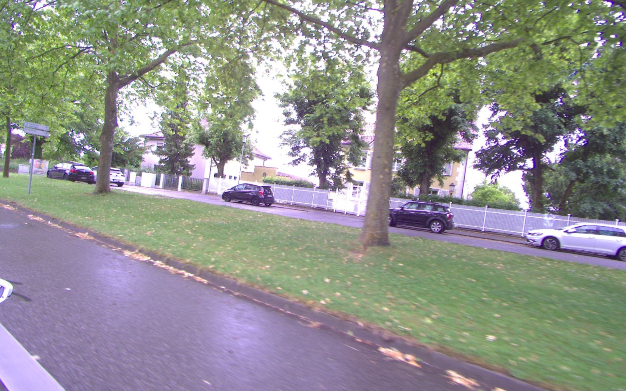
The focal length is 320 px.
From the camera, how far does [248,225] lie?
35.0ft

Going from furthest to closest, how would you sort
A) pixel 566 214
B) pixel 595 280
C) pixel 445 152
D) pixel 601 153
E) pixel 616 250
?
pixel 445 152 > pixel 566 214 > pixel 601 153 > pixel 616 250 > pixel 595 280

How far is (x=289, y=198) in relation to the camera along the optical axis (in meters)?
27.4

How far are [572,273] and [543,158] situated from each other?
16.3 meters

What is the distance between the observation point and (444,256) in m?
8.09

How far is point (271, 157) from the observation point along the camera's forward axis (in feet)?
170

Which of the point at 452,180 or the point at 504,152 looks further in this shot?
the point at 452,180

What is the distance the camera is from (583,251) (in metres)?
14.2

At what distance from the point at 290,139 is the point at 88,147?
2498 cm

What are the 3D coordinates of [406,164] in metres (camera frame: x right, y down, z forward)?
(7.39, -3.10, 25.71)

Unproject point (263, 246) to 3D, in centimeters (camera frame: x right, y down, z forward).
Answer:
(-123, 97, 776)

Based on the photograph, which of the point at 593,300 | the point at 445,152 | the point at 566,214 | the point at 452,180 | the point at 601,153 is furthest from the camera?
the point at 452,180

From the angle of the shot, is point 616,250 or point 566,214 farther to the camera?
point 566,214

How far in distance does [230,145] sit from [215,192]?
4.55 metres

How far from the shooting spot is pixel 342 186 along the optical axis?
2931cm

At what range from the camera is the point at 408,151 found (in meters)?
26.1

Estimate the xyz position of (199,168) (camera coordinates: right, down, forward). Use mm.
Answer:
(-14678, -4365, 41092)

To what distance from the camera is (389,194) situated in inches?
317

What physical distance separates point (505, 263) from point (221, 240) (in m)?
7.20

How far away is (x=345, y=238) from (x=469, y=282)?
3.57 meters

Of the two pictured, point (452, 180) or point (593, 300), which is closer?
point (593, 300)

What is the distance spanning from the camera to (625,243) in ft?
44.4

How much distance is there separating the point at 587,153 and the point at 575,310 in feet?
63.7
